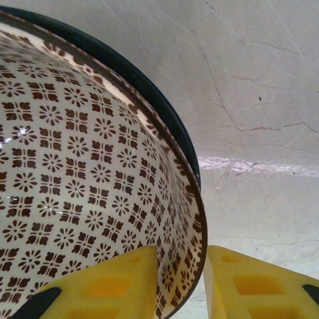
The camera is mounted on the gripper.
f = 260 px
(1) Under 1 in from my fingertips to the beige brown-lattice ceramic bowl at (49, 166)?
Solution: No.
